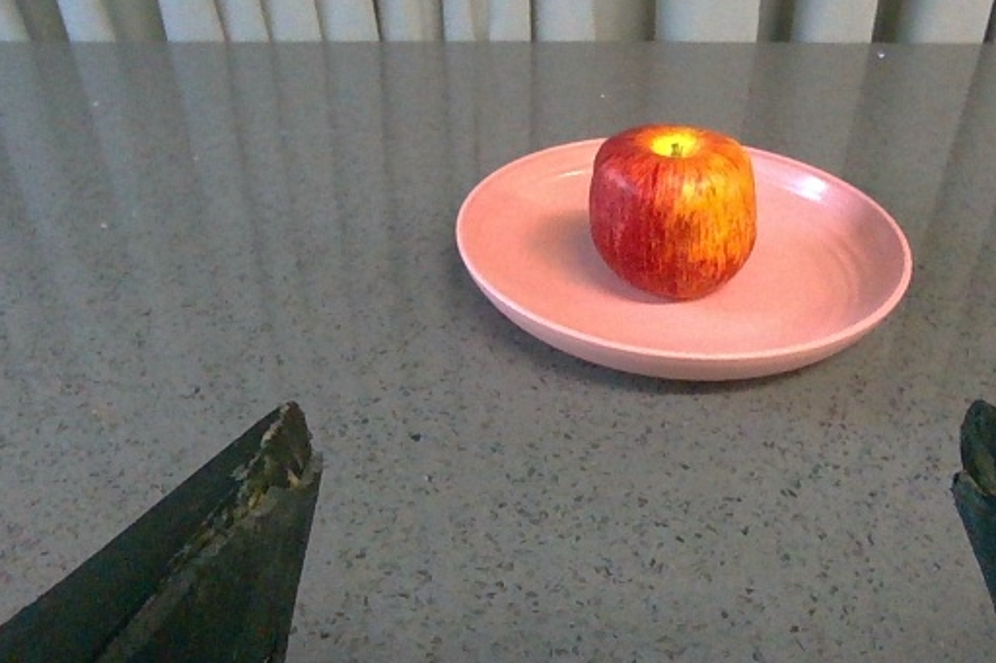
left or right for the plate at (825, 286)
Answer in a sentence. Answer: With respect to the fingers, the plate at (825, 286) is located on the right.
how far to the apple at (670, 210) from the fingertips
Report lengths in centimetres. Answer in a sentence. Answer: The gap from the gripper tips to the apple at (670, 210) is around 20.5 cm.
Tell me the distance from the camera to the plate at (825, 286). Report lengths in centimetres. Answer in a sentence. Answer: The estimated depth of the plate at (825, 286) from the camera is 34.1 cm.
